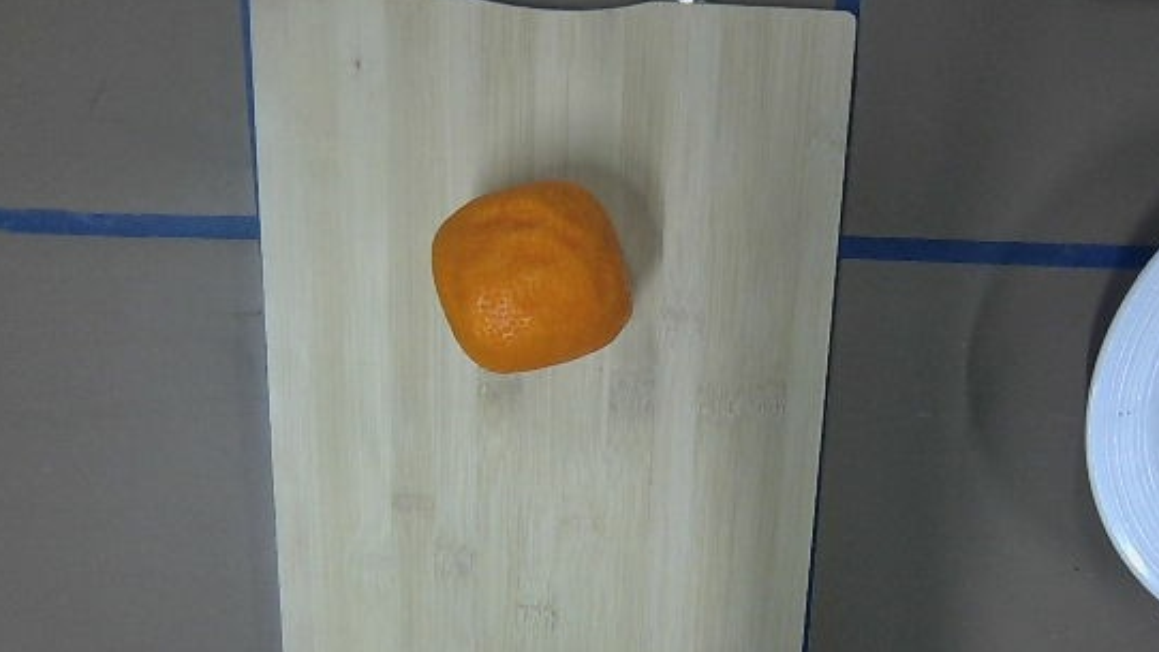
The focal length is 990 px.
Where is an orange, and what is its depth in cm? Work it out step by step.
Location: (533, 274)
Edges: (441, 302), (622, 250)
Span in the image = √((622 - 441)² + (302 - 250)²) = 188 px
Physical span ≈ 6.9 cm
Depth = focal length · physical span / span in the image = 990 · 6.9 / 188 = 36.3 cm
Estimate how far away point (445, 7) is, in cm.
39.7
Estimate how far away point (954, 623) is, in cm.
46.7
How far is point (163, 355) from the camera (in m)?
0.444
